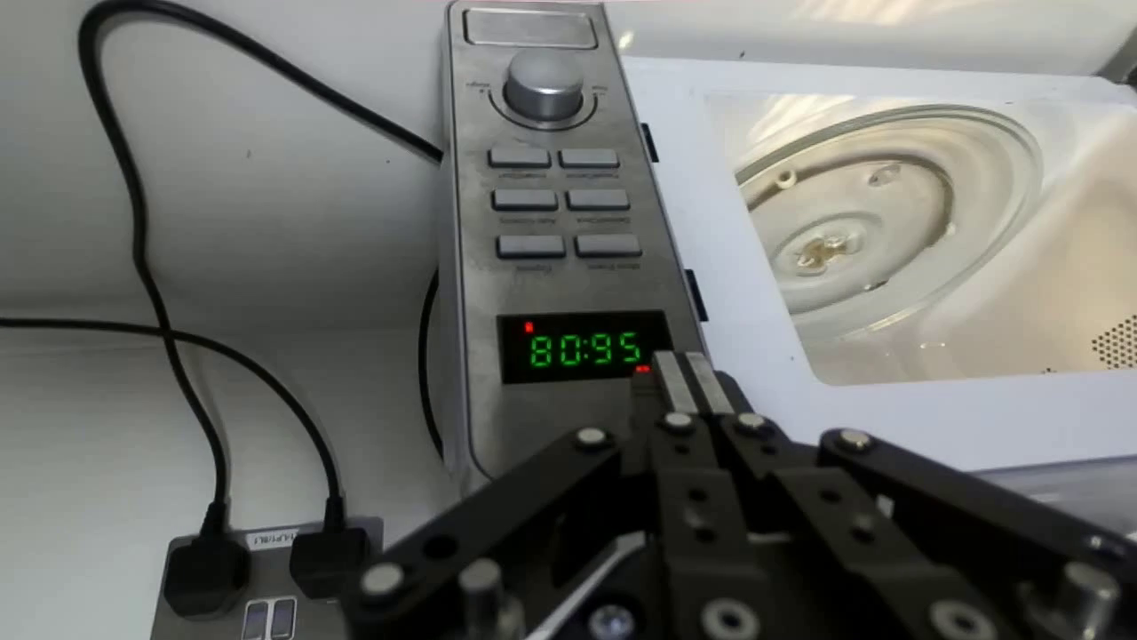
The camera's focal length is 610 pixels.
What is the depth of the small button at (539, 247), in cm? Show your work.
Real size ≈ 2.3 cm
Opposite edges: (496, 247), (564, 247)
Size in the image = 564 - 496 = 68 px
Depth = focal length × real size / size in the image = 610 × 2.3 / 68 = 20.6 cm
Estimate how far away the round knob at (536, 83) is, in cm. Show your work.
Real size ≈ 3.0 cm
Opposite edges: (507, 78), (582, 92)
Size in the image = √((582 - 507)² + (92 - 78)²) = 76 px
Depth = focal length × real size / size in the image = 610 × 3.0 / 76 = 24.1 cm
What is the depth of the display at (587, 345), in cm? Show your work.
Real size ≈ 5.4 cm
Opposite edges: (500, 350), (670, 342)
Size in the image = √((670 - 500)² + (350 - 342)²) = 170 px
Depth = focal length × real size / size in the image = 610 × 5.4 / 170 = 19.4 cm
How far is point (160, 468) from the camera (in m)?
0.443
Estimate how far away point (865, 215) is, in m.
0.417
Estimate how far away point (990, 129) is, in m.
0.362
